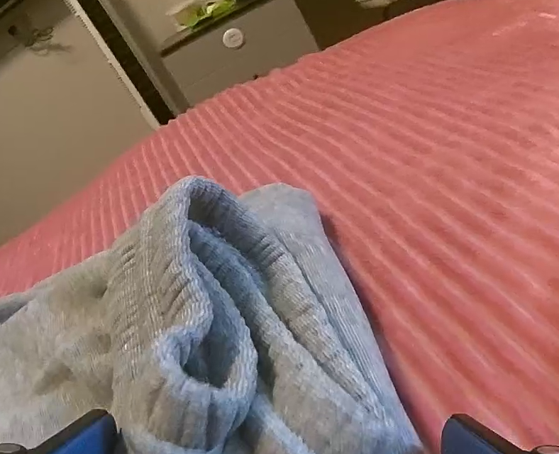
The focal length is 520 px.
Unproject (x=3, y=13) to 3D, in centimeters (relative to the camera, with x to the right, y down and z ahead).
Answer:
(-96.7, -78.6, 159.7)

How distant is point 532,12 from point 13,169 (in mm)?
1922

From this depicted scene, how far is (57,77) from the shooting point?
1.773 metres

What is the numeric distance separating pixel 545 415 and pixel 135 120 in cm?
188.7

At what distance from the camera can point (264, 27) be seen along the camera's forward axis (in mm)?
1380

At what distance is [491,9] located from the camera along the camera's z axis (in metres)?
0.485

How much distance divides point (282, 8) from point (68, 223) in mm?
1032

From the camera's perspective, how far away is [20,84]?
1758 millimetres

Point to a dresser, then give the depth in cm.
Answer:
(242,35), 138.3 cm

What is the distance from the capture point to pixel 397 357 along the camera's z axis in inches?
7.90

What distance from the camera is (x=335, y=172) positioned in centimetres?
34.3

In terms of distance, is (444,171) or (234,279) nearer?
(234,279)

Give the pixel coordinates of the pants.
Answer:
(2, 369)

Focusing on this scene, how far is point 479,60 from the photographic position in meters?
0.386

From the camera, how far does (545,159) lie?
0.248m

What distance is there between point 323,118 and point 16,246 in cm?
40.9

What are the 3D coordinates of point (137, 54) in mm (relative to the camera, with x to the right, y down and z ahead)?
(-437, -544, 1554)

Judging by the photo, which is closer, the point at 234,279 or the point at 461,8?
the point at 234,279
